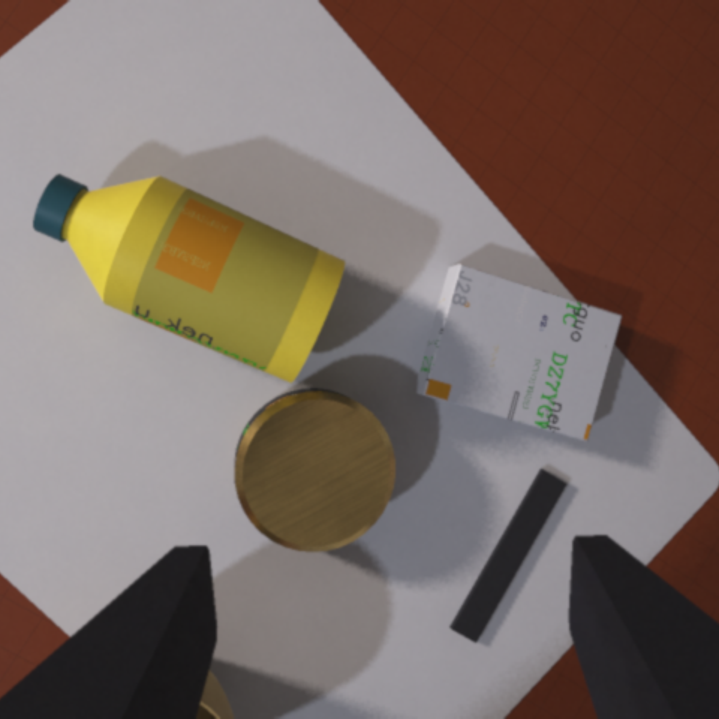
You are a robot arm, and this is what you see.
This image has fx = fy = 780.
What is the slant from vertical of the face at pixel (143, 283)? 57 deg.
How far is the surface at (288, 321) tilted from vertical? 77 deg.
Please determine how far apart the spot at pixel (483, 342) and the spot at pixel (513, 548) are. 126 millimetres.
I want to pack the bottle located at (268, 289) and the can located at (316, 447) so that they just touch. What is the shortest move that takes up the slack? 7 millimetres.
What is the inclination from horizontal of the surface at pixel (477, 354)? 0 deg.
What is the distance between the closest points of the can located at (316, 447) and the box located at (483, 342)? 29 millimetres.
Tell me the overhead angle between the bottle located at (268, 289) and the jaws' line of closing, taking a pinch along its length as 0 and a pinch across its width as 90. 25 deg.
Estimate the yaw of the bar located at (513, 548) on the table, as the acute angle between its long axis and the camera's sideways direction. 58 deg.
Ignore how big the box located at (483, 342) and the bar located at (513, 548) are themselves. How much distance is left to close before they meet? 23 millimetres.
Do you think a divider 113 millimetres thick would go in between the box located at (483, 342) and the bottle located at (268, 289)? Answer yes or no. No.
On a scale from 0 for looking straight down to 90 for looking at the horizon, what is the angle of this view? 9 deg.
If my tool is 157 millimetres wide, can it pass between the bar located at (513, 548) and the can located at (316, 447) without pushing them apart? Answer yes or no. No.
